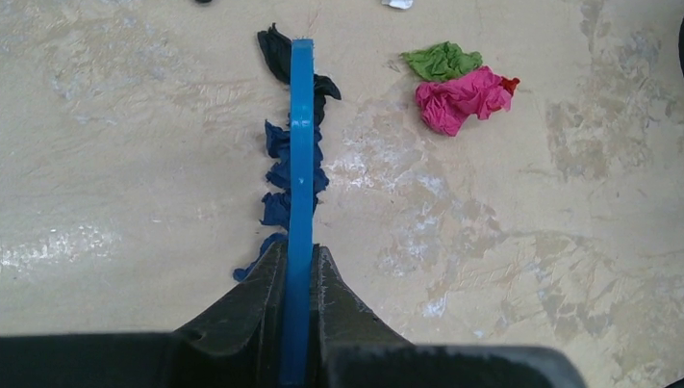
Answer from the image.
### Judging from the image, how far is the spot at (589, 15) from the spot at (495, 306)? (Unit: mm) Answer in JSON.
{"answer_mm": 332}

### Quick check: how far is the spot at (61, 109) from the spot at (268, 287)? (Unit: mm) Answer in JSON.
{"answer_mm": 245}

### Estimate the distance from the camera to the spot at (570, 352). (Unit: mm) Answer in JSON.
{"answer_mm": 386}

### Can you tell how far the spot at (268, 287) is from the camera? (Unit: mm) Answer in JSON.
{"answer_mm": 101}

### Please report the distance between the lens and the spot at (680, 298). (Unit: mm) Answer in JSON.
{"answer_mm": 446}

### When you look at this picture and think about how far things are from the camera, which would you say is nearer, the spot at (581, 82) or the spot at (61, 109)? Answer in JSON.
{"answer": "spot at (61, 109)"}

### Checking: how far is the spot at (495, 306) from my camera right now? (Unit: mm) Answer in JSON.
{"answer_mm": 363}

